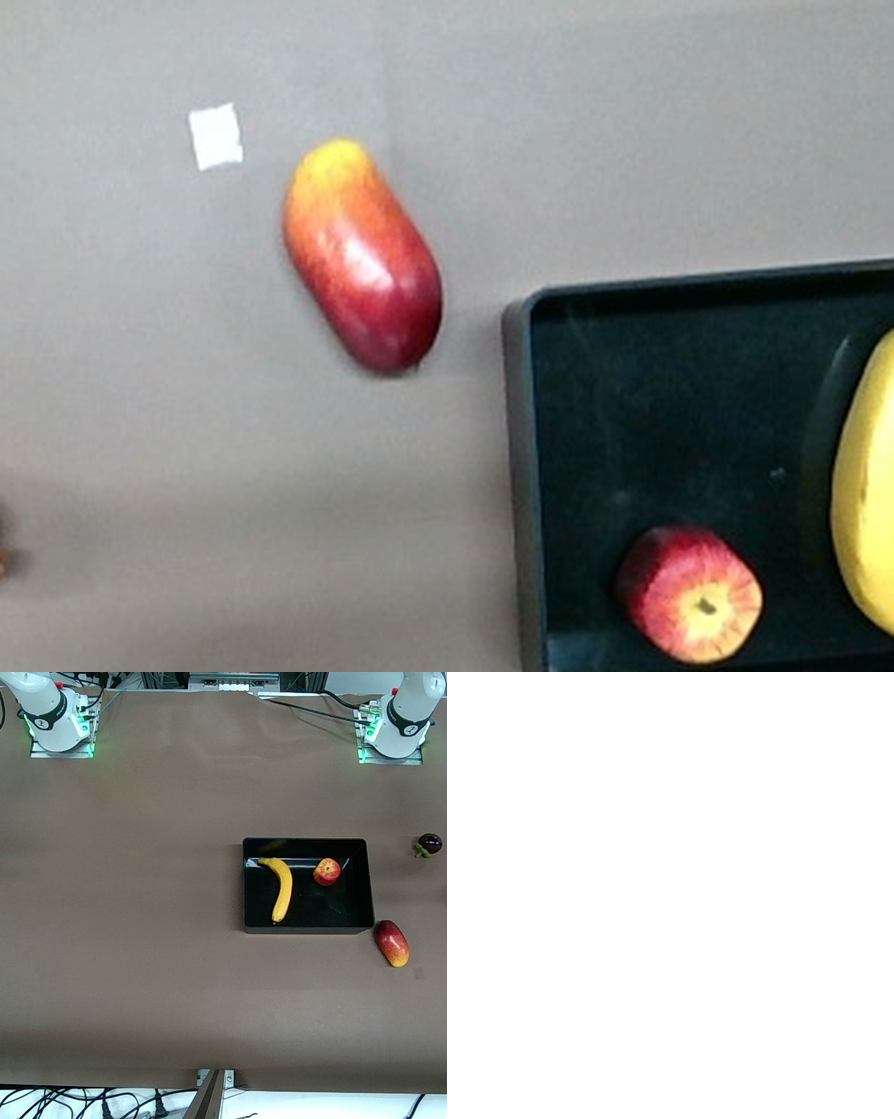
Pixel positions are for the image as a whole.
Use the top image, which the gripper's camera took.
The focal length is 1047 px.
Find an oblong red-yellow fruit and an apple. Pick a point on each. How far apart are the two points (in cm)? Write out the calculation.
Oblong red-yellow fruit: pixel (361, 257), depth ≈ 51.5 cm
Apple: pixel (688, 598), depth ≈ 53.8 cm
Difference across the image ≈ 24.1 cm
Depth difference = 53.8 − 51.5 = 2.3 cm
Straight-line distance = √(difference across the image² + depth difference²) = √(24.1² + 2.3²) = 24.2 cm
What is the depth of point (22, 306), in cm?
57.1
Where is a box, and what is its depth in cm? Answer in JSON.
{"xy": [695, 381], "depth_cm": 58.3}
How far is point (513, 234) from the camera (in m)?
0.569
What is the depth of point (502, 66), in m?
0.554
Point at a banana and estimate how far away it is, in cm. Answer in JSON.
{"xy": [882, 483], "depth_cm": 55.6}
